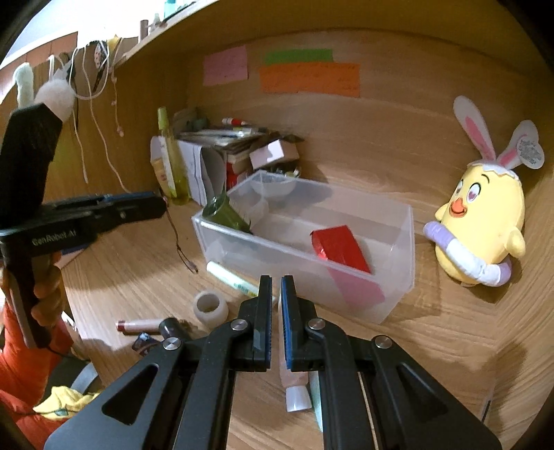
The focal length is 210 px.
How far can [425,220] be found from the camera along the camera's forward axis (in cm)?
33.5

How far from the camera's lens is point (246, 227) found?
0.270 metres

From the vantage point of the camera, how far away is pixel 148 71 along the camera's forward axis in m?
0.356

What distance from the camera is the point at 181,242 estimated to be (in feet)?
1.115

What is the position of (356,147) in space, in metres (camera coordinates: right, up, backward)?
(0.152, 0.151, -0.350)

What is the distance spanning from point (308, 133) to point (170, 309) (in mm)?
383

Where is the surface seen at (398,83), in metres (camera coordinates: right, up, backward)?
(0.202, 0.237, -0.240)

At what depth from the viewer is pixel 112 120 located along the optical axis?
1.113ft

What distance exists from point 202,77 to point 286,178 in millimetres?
385

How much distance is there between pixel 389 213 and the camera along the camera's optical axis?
0.926 feet

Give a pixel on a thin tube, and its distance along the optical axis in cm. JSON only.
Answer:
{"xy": [294, 384], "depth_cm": 15.5}

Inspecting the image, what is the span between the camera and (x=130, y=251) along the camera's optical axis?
0.325 m

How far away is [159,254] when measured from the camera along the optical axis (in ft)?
1.036

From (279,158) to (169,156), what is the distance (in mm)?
222

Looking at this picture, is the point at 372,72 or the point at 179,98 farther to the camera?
the point at 179,98

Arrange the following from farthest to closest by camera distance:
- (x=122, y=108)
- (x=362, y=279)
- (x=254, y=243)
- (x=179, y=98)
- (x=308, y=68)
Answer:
1. (x=179, y=98)
2. (x=122, y=108)
3. (x=308, y=68)
4. (x=254, y=243)
5. (x=362, y=279)

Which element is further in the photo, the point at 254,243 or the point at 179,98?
the point at 179,98

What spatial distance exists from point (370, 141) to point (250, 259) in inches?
11.35
